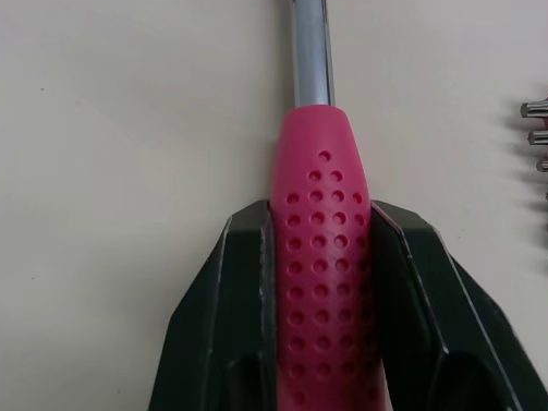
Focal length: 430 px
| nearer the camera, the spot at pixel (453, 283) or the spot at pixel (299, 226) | The spot at pixel (453, 283) |
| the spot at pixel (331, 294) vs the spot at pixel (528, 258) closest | The spot at pixel (331, 294) |
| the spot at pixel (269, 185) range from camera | 10.2 cm |
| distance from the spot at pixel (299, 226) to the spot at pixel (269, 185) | 2.3 cm |
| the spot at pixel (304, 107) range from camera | 9.5 cm |
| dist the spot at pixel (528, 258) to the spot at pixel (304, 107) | 6.6 cm |
